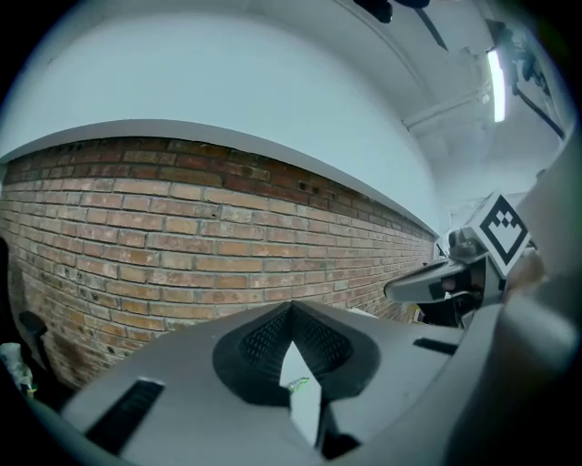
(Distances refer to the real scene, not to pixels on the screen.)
Q: Could you work out the distance between point (279, 290) and point (361, 256)?
A: about 545 millimeters
Q: Is point (327, 248) at less than 440 millimeters from the camera? (yes/no)
A: no
Q: What's the distance from my viewpoint to point (279, 290)?
A: about 529 millimeters
Q: Between point (384, 207) and point (318, 177), which is at greater depth?
A: point (384, 207)
Q: Find the depth of point (361, 256).
A: about 776 millimeters
Q: please estimate depth for point (274, 245)
A: about 528 millimeters
Q: Need depth of point (236, 121) from the camera.
A: about 330 millimeters
Q: Next, the distance between point (384, 207) and point (236, 121).
A: about 1097 millimeters
